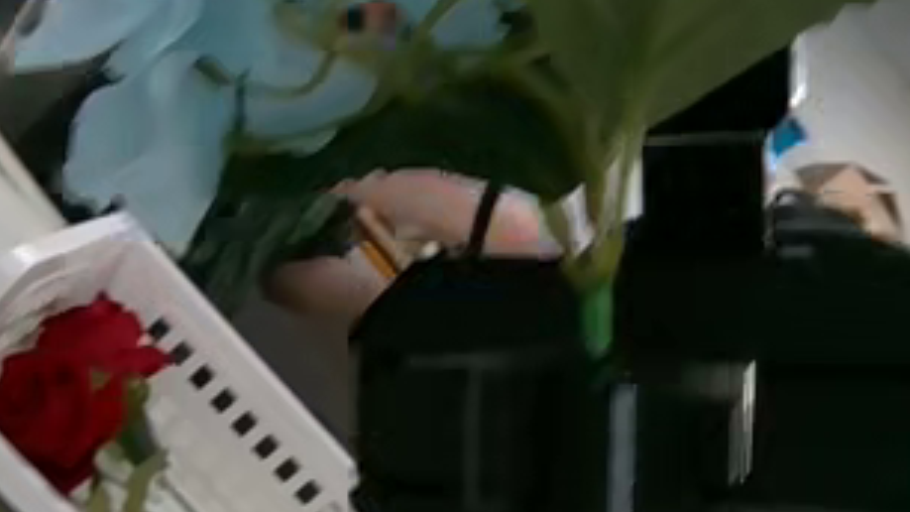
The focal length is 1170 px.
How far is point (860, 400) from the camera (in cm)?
20.0
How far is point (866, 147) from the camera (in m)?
5.146
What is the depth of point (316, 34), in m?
0.188
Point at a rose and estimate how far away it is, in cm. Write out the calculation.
Location: (60, 403)
Edge pixels: (36, 342), (120, 426)
Size in pixels = sqrt((120 - 36)^2 + (426 - 342)^2) = 119 px
Real size: about 7.3 cm
Depth = focal length * real size / size in pixels = 1170 * 7.3 / 119 = 71.8 cm
